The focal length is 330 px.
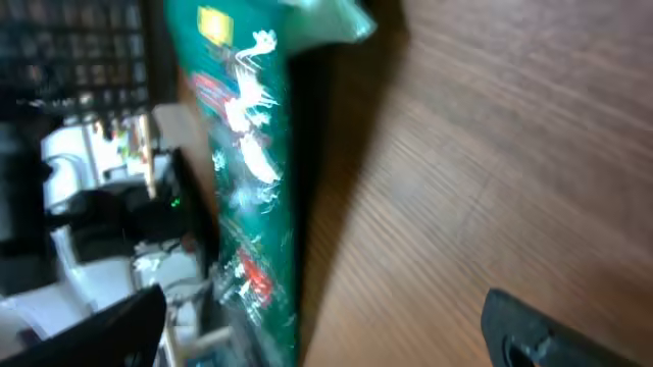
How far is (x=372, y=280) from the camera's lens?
0.166 meters

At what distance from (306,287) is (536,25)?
200 millimetres

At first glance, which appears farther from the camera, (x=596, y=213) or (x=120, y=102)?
(x=120, y=102)

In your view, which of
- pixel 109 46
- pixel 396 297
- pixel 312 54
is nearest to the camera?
pixel 396 297

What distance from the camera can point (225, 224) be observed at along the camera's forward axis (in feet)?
0.844

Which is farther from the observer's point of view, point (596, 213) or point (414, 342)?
point (414, 342)

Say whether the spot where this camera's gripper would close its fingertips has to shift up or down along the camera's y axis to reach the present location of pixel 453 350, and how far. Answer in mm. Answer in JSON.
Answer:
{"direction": "down", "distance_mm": 31}

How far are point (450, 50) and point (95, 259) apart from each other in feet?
1.491

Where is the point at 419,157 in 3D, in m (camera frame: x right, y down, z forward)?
(0.037, -0.009, 0.127)

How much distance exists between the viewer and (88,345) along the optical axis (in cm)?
6.4

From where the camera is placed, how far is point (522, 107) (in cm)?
9.3

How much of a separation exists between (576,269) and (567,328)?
1.03 inches

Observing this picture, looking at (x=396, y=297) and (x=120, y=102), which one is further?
(x=120, y=102)

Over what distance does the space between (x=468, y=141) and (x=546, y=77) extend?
0.093 ft

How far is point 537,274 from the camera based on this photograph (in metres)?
0.097

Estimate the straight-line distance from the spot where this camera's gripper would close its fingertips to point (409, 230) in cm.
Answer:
5.8

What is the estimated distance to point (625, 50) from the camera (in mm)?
73

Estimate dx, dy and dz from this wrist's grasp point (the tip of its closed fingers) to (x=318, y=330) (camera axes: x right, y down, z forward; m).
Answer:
(-0.003, 0.068, 0.133)

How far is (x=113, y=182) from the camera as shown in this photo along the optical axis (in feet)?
1.378

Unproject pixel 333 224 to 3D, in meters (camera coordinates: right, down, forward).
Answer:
(0.006, 0.024, 0.189)

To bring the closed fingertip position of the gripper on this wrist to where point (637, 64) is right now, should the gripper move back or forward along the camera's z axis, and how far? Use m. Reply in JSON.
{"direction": "back", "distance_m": 0.023}

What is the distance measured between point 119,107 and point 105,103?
1.7 cm

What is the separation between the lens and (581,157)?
3.26 inches

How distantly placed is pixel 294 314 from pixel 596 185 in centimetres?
21.5

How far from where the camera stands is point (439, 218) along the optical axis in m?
0.124

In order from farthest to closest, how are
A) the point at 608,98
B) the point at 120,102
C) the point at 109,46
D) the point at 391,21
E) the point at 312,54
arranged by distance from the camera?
the point at 120,102, the point at 109,46, the point at 312,54, the point at 391,21, the point at 608,98

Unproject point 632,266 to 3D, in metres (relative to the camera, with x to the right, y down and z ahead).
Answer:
(0.074, 0.020, 0.078)
